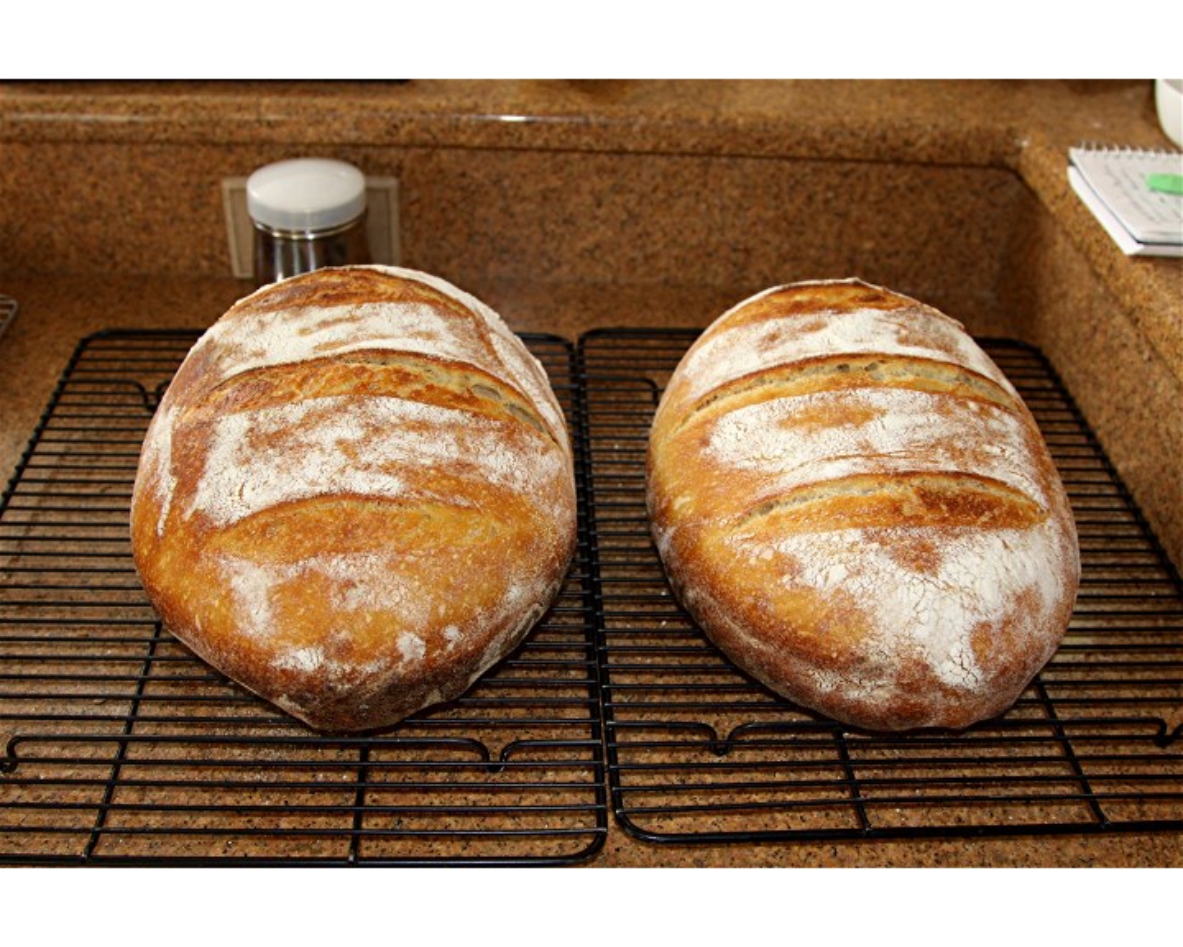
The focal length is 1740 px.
* **depth of the canister lid seen at [306, 194]:** 105.8 cm
* **real distance the metal canister seen at [306, 217] to the canister lid seen at [306, 194]:** 1.5 cm
* **lens-to-metal canister seen at [306, 217] distance:** 105.5 cm
